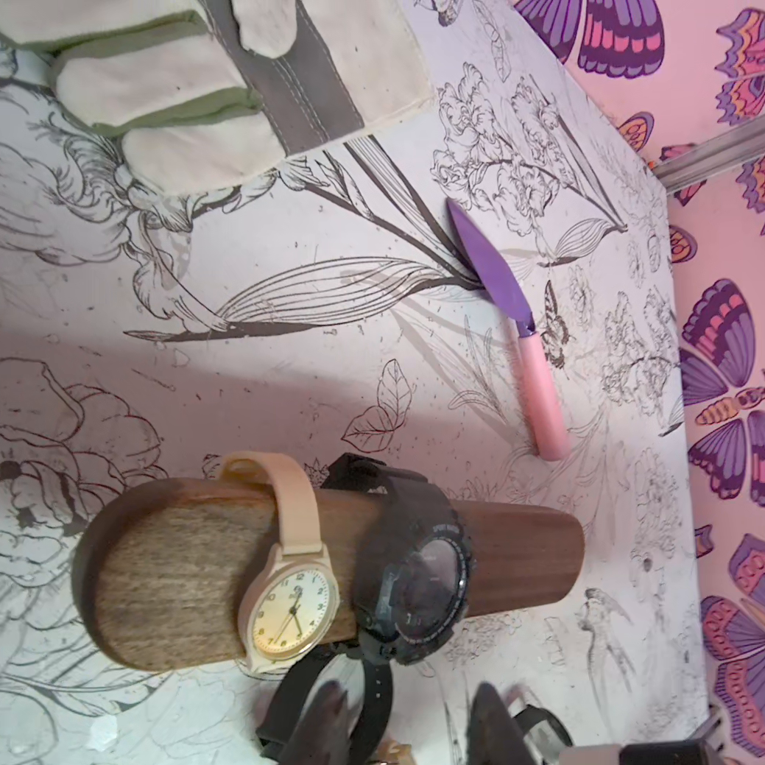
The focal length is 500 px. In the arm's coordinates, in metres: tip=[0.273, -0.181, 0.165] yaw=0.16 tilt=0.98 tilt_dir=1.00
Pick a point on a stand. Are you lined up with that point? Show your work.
Stand: pixel (173, 580)
Spot straight below the gripper: (244, 651)
Offset right in the picture ≈ -0.021 m
Offset up in the picture ≈ 0.020 m
Picture right, in the arm's axes = (cos(yaw), sin(yaw)) = (cos(0.16), sin(0.16)) = (0.987, 0.159)
Picture up, in the arm's axes = (-sin(yaw), cos(yaw)) = (-0.159, 0.987)
Move = offset right * picture right + offset up * picture up = -0.021 * (0.987, 0.159) + 0.020 * (-0.159, 0.987) = (-0.024, 0.016) m
Goal = tip + move = (0.273, -0.181) + (-0.024, 0.016) = (0.249, -0.165) m
Distance to move = sqrt((-0.024)^2 + 0.016^2) = 0.029 m
Lined up (within 0.02 m)? 0.029 >= 0.02, so no
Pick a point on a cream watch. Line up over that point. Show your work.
Cream watch: pixel (291, 610)
Spot straight below the gripper: (244, 651)
Offset right in the picture ≈ 0.014 m
Offset up in the picture ≈ 0.010 m
Picture right, in the arm's axes = (cos(yaw), sin(yaw)) = (cos(0.16), sin(0.16)) = (0.987, 0.159)
Picture up, in the arm's axes = (-sin(yaw), cos(yaw)) = (-0.159, 0.987)
Move = offset right * picture right + offset up * picture up = 0.014 * (0.987, 0.159) + 0.010 * (-0.159, 0.987) = (0.012, 0.012) m
Goal = tip + move = (0.273, -0.181) + (0.012, 0.012) = (0.285, -0.169) m
Distance to move = sqrt(0.012^2 + 0.012^2) = 0.017 m
Already lined up (within 0.02 m)? 0.017 < 0.02, so yes
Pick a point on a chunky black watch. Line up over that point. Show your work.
Chunky black watch: pixel (417, 595)
Spot straight below the gripper: (244, 651)
Offset right in the picture ≈ 0.060 m
Offset up in the picture ≈ 0.012 m
Picture right, in the arm's axes = (cos(yaw), sin(yaw)) = (cos(0.16), sin(0.16)) = (0.987, 0.159)
Picture up, in the arm's axes = (-sin(yaw), cos(yaw)) = (-0.159, 0.987)
Move = offset right * picture right + offset up * picture up = 0.060 * (0.987, 0.159) + 0.012 * (-0.159, 0.987) = (0.057, 0.021) m
Goal = tip + move = (0.273, -0.181) + (0.057, 0.021) = (0.330, -0.160) m
Distance to move = sqrt(0.057^2 + 0.021^2) = 0.061 m
Already lined up (within 0.02 m)? 0.061 >= 0.02, so no
